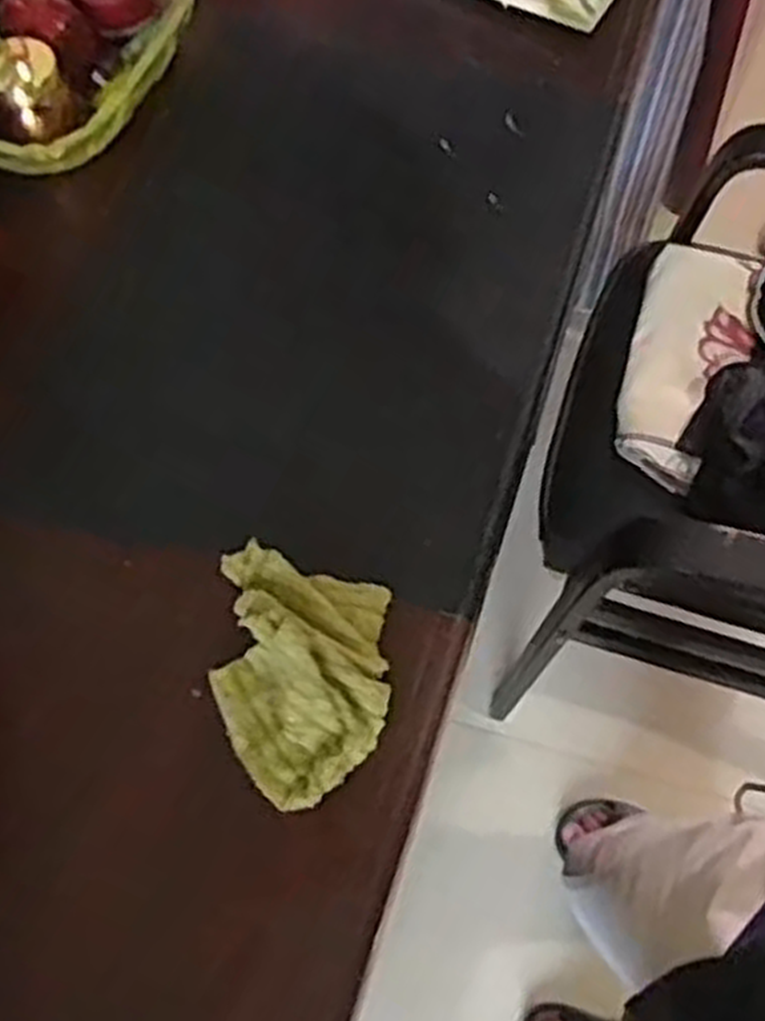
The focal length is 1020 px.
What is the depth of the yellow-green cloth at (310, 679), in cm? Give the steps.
Edges: (279, 553), (279, 813)
True size ≈ 15.6 cm
Apparent size = 813 − 553 = 260 px
Depth = focal length × true size ÷ apparent size = 1020 × 15.6 ÷ 260 = 61.2 cm
